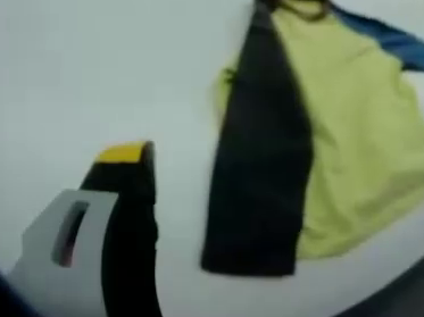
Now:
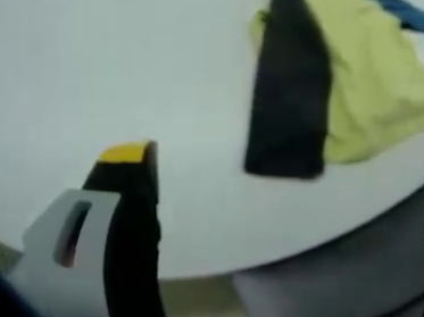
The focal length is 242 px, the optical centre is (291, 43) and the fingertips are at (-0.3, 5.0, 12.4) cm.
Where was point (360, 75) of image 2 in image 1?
[347, 144]
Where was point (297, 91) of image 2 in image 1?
[267, 172]
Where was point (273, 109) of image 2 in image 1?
[235, 198]
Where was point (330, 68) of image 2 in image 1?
[310, 140]
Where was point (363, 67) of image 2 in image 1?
[351, 133]
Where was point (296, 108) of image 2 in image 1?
[265, 194]
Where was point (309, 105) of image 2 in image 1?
[282, 191]
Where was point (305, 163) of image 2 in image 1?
[274, 259]
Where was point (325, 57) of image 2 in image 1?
[304, 125]
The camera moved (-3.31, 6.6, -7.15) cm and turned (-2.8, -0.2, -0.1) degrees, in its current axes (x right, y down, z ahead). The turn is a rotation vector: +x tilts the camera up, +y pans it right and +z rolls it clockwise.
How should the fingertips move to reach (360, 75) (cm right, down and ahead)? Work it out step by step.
In image 1: (347, 144)
Lens distortion: too large to triangulate
Estimated depth ≈ 35.3 cm
Right of the camera ≈ 10.5 cm
Down from the camera ≈ 4.9 cm
From the fingertips = (right, down, depth) − fingertips = (10.5, 4.9, 35.3) − (-0.3, 5.0, 12.4) = (10.8, -0.1, 22.9) cm
Between the fingers? no
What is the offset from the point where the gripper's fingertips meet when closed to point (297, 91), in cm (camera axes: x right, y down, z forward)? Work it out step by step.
In image 1: (267, 172)
Lens distortion: too large to triangulate
Estimated depth ≈ 29.9 cm
Right of the camera = (x − centre x) × depth / focal length = (297 − 291) × 29.9 / 242 = 0.7 cm
Down from the camera = (y − centre y) × depth / focal length = (91 − 43) × 29.9 / 242 = 5.9 cm
From the fingertips = (right, down, depth) − fingertips = (0.7, 5.9, 29.9) − (-0.3, 5.0, 12.4) = (1.0, 0.9, 17.5) cm
Between the fingers? no
